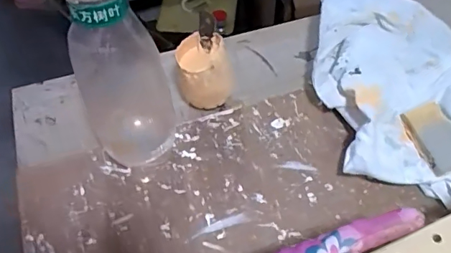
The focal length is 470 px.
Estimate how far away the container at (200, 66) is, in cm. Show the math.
Edges: (197, 32), (198, 109)
Physical size ≈ 8.2 cm
Size in pixels = √((198 - 197)² + (109 - 32)²) = 77 px
Depth = focal length · physical size / size in pixels = 470 · 8.2 / 77 = 50.1 cm
